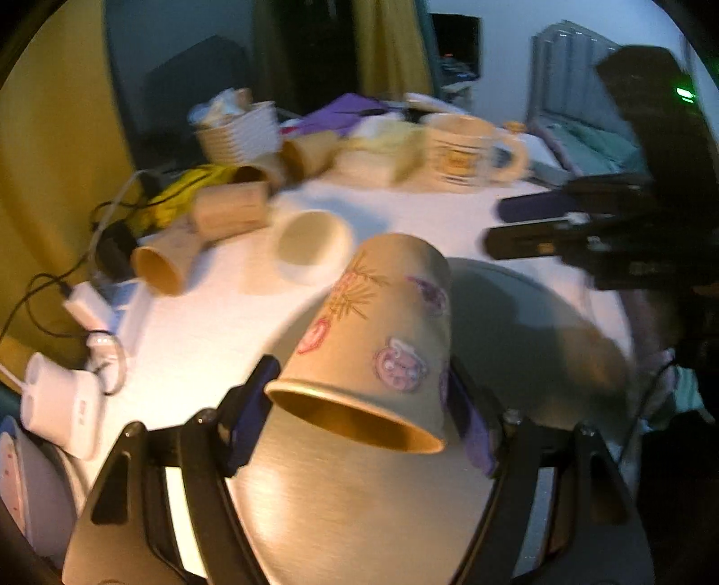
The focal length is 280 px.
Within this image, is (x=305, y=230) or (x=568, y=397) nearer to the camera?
(x=568, y=397)

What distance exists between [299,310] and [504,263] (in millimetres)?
197

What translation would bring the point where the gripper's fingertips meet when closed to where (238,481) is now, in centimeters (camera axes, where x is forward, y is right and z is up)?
(1.0, -8.0, -9.3)

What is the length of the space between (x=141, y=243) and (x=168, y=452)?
1.204ft

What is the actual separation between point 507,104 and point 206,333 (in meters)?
2.286

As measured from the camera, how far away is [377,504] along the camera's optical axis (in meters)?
0.129

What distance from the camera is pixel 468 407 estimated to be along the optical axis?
8.3 centimetres

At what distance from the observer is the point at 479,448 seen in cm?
7.0

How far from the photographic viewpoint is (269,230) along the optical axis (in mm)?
309

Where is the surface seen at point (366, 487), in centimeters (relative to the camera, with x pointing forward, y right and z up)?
(13.7, 0.5, -11.8)

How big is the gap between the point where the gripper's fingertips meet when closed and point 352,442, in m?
0.066

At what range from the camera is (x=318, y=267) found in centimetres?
25.3

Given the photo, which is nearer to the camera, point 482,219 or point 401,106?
point 482,219

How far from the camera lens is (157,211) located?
28.7cm

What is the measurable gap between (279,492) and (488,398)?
0.143m

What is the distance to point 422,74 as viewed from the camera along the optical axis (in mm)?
806

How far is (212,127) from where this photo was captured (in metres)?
0.302

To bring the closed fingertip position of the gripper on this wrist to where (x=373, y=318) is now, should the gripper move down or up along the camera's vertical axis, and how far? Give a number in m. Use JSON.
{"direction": "up", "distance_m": 0.027}

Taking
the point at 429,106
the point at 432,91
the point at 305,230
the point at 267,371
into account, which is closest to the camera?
the point at 267,371

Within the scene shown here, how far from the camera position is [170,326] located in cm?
23.6

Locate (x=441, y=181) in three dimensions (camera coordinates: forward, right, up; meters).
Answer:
(0.313, 0.104, 0.138)

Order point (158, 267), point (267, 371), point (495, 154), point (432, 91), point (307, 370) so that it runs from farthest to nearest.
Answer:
point (432, 91), point (495, 154), point (158, 267), point (267, 371), point (307, 370)

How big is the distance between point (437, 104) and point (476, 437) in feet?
1.756

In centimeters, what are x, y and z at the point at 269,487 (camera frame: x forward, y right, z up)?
(13.9, -5.7, -12.6)

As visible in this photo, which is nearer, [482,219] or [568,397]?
[568,397]

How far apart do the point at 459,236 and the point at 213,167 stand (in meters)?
0.341

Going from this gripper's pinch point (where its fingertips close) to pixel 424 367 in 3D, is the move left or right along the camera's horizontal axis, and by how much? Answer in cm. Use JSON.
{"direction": "right", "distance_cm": 2.1}
